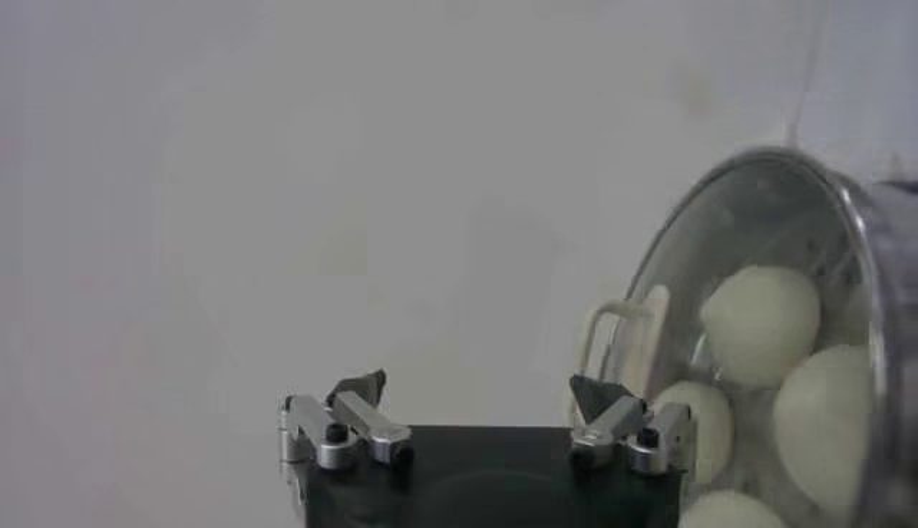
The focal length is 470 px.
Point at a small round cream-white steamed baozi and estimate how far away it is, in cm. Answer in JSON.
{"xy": [760, 310], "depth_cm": 29.3}
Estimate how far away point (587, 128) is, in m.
0.60
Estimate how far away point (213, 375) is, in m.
0.62
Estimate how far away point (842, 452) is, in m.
0.19
